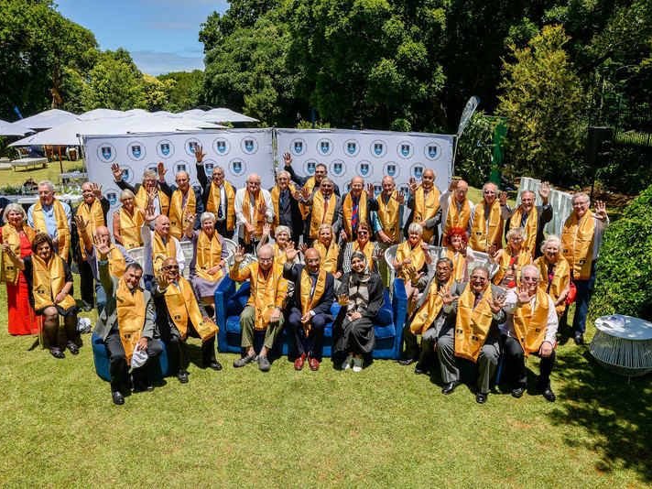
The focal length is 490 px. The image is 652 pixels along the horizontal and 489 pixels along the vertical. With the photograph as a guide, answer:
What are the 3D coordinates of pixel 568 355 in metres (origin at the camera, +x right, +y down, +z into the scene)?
(3.35, 1.54, 6.83)

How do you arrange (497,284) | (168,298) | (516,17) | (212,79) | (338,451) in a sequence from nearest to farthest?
(338,451) → (168,298) → (497,284) → (516,17) → (212,79)

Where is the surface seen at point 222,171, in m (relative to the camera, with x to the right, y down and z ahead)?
(-1.85, -1.29, 8.63)

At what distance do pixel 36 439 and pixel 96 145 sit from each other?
5809mm

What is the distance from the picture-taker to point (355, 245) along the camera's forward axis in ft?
23.8

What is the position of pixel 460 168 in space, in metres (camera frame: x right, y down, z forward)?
(5.49, -3.14, 20.13)

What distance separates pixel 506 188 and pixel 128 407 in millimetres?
15925

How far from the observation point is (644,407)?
18.6 feet

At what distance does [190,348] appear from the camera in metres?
6.88

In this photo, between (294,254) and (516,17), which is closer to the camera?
(294,254)

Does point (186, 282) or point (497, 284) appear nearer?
point (186, 282)

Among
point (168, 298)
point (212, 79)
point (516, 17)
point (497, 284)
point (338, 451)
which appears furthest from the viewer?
point (212, 79)

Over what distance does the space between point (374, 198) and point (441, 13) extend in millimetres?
14395

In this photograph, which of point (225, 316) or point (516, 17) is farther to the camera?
point (516, 17)

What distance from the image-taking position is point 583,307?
7.15 meters

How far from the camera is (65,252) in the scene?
24.5 feet

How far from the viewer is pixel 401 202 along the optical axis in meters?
8.40

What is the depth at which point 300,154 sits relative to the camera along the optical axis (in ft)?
32.7

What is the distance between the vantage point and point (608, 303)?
747cm

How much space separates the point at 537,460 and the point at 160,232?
5324mm

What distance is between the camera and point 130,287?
551 cm

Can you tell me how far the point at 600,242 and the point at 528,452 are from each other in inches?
138

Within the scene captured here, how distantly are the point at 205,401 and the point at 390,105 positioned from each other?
19076mm
